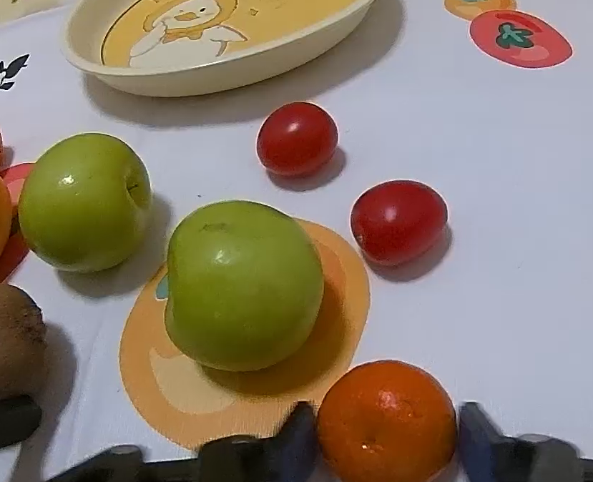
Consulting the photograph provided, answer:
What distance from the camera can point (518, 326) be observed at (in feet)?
0.556

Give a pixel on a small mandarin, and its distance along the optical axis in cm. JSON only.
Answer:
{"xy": [386, 425], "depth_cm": 12.2}

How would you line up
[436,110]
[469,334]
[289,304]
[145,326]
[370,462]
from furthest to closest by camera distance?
[436,110], [145,326], [469,334], [289,304], [370,462]

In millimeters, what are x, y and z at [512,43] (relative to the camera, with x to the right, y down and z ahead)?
(115, -112, 265)

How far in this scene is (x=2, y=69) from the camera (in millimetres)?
336

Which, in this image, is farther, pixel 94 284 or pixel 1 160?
pixel 1 160

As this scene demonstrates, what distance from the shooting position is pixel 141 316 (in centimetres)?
19.4

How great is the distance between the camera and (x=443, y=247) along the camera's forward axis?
193 mm

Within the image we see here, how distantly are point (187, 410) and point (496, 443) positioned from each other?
0.108m

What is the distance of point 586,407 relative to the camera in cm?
14.8

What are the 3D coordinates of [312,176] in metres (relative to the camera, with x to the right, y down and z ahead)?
(0.007, -0.027, 0.222)

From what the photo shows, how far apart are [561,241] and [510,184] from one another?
0.109 feet

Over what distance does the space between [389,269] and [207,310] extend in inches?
2.87

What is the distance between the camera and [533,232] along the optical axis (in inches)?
7.51

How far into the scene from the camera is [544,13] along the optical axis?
283 millimetres

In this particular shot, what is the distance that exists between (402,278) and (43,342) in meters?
0.129

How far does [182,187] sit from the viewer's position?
0.230 m

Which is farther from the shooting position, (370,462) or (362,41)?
(362,41)
